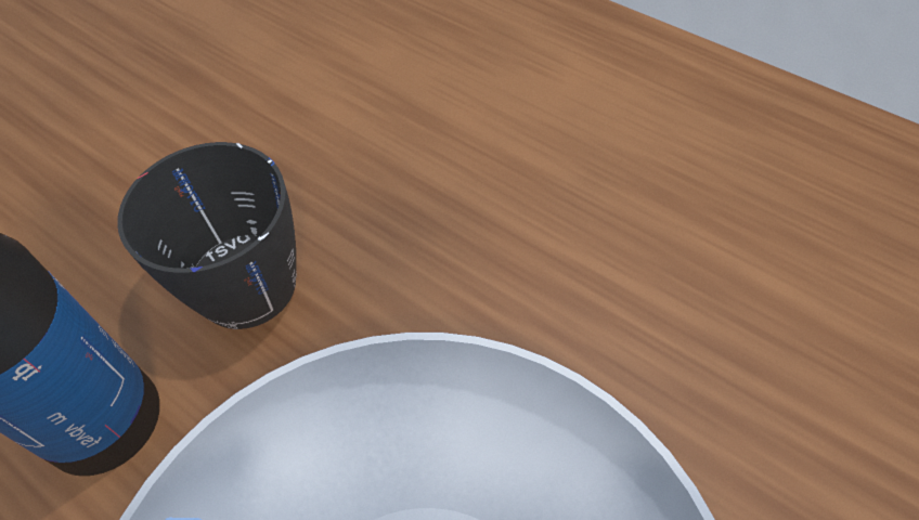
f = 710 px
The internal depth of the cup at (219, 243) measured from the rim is 5 centimetres.
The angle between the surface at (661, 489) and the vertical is 16 deg.
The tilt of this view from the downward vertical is 34 deg.
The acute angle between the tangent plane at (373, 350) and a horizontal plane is 87 deg.
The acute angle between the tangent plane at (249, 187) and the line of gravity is 8 deg.
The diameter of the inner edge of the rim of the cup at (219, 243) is 5 centimetres.
